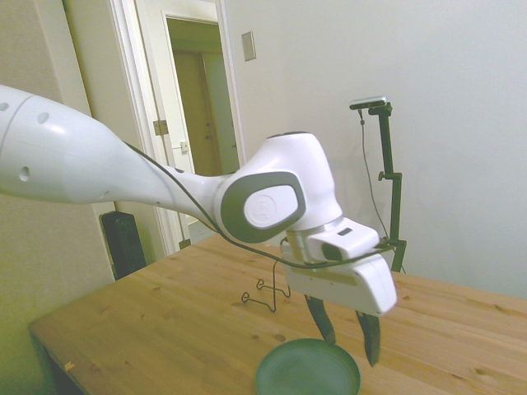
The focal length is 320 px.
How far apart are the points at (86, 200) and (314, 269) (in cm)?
32.0
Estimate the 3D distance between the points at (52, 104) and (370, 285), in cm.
40.0
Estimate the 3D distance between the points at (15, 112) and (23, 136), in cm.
3.3
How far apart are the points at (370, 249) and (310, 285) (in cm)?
13.5
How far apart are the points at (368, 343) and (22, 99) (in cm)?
50.2
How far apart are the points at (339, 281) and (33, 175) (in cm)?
37.6
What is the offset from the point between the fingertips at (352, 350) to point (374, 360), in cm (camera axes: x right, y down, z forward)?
1.8, -0.8, -4.6
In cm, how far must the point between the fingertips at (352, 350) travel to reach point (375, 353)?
5.3
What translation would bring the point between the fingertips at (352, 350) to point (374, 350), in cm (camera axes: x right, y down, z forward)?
1.7, -2.4, -4.9
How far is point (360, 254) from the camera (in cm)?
39.7
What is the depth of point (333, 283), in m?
0.46
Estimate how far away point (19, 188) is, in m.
0.31
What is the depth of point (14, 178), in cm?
30.1
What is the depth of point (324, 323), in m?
0.53
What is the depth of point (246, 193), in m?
0.38
